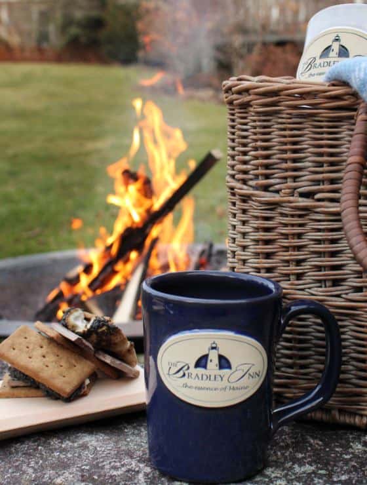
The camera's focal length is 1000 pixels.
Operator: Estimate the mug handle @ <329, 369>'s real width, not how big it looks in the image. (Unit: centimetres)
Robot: 4.0 centimetres
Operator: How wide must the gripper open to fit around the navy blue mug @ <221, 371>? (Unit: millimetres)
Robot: 107 millimetres
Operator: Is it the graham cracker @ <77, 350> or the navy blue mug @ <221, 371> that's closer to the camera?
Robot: the navy blue mug
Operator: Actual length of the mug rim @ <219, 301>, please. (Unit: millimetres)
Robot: 80 millimetres
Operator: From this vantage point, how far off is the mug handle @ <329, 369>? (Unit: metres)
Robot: 0.590 metres
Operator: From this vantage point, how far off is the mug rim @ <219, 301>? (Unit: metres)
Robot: 0.548 metres
